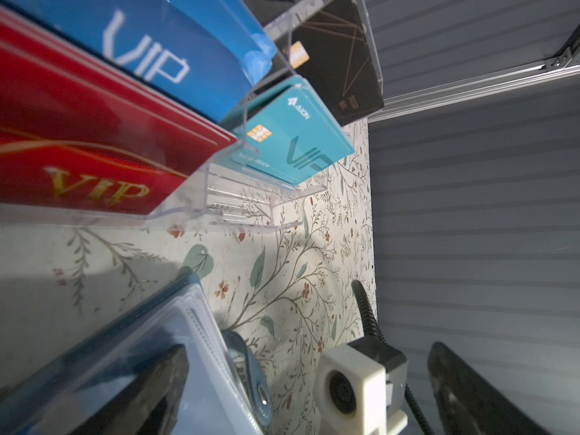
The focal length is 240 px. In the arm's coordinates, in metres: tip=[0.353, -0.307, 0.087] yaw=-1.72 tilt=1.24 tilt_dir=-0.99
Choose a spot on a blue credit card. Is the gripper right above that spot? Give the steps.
Blue credit card: pixel (186, 44)
Where the gripper would land: (212, 345)
Gap right in the image ≈ -0.054 m
Gap up in the image ≈ 0.090 m
Image right, in the arm's axes = (cos(yaw), sin(yaw)) = (cos(-1.72), sin(-1.72)) = (-0.149, -0.989)
Image up, in the arm's axes = (-sin(yaw), cos(yaw)) = (0.989, -0.149)
Move = gap right × image right + gap up × image up = -0.054 × (-0.149, -0.989) + 0.090 × (0.989, -0.149) = (0.097, 0.040) m
Goal = tip + move = (0.353, -0.307) + (0.097, 0.040) = (0.450, -0.267) m
Length of the move = √(0.097² + 0.040²) = 0.105 m
Lined up (within 0.02 m)? 0.105 ≥ 0.02, so no
